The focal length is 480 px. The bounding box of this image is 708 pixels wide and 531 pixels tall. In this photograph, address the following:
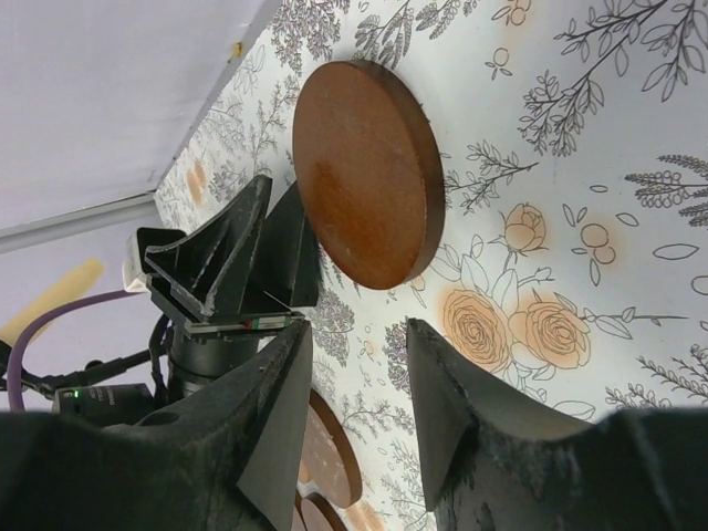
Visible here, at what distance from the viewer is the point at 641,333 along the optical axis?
0.467ft

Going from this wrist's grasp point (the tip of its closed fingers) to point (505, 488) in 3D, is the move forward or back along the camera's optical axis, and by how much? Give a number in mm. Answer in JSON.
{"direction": "back", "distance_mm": 98}

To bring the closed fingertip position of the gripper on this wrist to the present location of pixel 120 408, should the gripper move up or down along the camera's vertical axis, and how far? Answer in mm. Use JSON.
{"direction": "down", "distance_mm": 68}

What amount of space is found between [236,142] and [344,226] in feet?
0.539

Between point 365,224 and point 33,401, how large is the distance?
27.34 inches

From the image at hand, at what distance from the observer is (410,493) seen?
30.8 cm

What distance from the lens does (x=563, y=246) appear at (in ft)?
0.511

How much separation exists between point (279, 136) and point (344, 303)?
0.113 meters

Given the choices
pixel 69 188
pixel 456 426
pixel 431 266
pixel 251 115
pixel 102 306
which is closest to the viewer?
pixel 456 426

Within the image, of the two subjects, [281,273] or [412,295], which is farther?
[281,273]

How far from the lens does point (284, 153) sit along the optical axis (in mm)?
304

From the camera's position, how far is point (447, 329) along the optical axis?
22.2 centimetres

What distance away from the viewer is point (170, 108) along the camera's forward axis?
40.6 cm

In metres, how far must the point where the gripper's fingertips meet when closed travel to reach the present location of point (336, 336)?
0.179

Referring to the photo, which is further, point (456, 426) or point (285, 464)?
point (285, 464)

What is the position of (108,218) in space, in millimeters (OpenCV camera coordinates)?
(-376, -72, 738)

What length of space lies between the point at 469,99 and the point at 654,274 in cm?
8.4

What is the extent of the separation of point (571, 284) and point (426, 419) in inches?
3.24

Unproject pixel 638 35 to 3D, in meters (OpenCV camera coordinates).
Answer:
(0.072, -0.058, 0.119)

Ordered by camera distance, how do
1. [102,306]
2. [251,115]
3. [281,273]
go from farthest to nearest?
1. [102,306]
2. [251,115]
3. [281,273]

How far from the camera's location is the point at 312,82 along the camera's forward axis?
9.06 inches

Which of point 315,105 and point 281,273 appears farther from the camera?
point 281,273

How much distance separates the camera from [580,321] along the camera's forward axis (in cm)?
15.9

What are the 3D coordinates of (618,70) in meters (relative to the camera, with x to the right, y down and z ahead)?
(0.070, -0.052, 0.125)

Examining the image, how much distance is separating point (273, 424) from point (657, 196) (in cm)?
11.4

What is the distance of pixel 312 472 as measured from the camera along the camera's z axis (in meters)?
0.440

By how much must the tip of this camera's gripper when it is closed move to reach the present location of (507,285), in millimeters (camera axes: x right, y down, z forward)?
(57, -12, 32)
